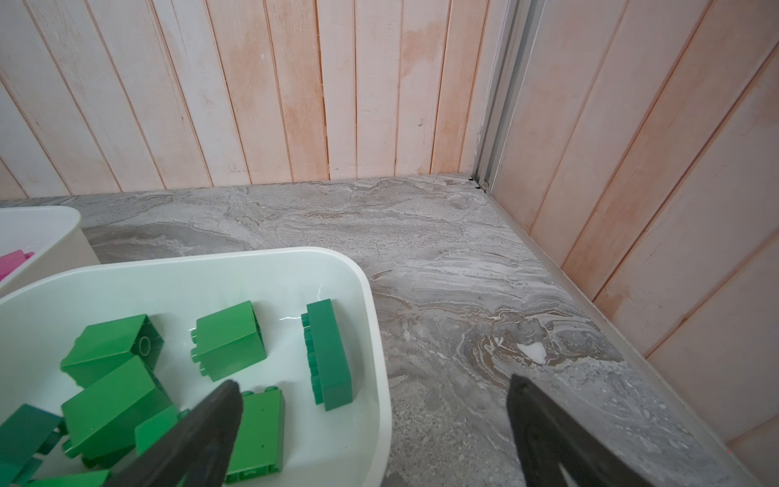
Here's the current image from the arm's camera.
Suppose the green lego near (225,333) gets nudged to the right in the picture; would it end up more centred? Answer: yes
Which side of the green lego near (225,333) do I nudge, right or left, so it ends up closer to the middle of the image? Answer: left
